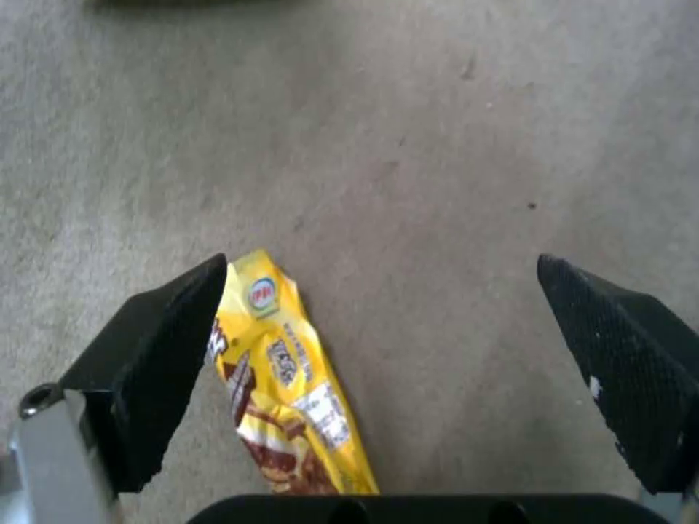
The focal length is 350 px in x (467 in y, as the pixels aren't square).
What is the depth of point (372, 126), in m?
0.290
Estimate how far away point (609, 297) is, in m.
0.090
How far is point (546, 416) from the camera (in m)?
0.239
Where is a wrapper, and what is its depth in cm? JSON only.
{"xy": [283, 379], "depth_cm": 23.9}
